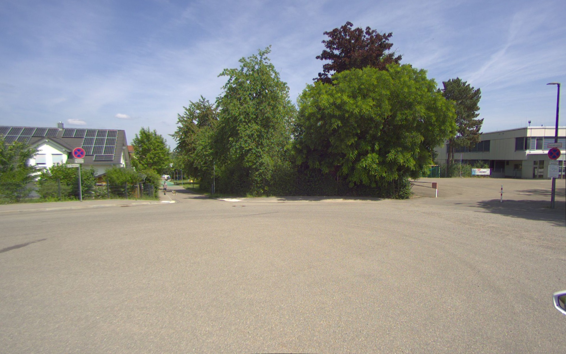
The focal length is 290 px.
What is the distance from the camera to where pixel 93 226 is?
8.92 m

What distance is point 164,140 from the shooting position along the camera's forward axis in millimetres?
57106

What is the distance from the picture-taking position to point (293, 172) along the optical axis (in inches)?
887

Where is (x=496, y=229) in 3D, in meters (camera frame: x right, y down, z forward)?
(6.38, 1.47, 8.75)

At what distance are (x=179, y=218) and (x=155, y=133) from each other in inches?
2078

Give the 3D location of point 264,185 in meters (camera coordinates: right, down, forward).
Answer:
(-1.64, 0.52, 23.17)

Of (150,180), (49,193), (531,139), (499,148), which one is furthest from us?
(499,148)

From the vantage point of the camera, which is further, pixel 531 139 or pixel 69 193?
pixel 531 139

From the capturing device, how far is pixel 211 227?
894 centimetres

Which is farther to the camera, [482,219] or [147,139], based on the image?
[147,139]

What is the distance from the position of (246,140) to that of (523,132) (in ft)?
160

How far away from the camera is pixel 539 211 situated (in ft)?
44.5

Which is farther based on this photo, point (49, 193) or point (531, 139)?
point (531, 139)

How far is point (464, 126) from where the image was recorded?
53644mm

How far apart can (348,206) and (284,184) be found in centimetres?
794

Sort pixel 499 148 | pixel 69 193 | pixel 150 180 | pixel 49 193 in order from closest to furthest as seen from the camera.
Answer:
pixel 49 193 → pixel 69 193 → pixel 150 180 → pixel 499 148

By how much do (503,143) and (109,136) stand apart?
6225 cm

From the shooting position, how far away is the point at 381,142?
20.2m

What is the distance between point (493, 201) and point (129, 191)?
75.0ft

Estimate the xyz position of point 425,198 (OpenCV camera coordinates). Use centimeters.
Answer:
(928, 121, 1918)

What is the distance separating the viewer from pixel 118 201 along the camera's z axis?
1627 cm

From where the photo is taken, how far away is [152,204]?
15759 millimetres

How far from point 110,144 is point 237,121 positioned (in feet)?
63.3
